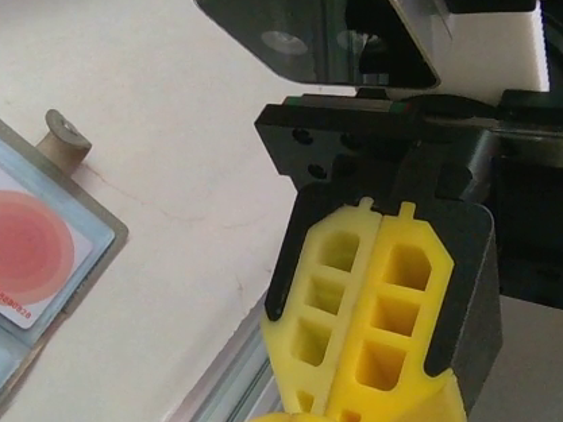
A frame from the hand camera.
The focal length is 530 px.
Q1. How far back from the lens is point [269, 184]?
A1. 37.3 cm

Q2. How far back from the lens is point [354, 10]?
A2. 10.0 cm

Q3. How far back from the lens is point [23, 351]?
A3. 21.8 cm

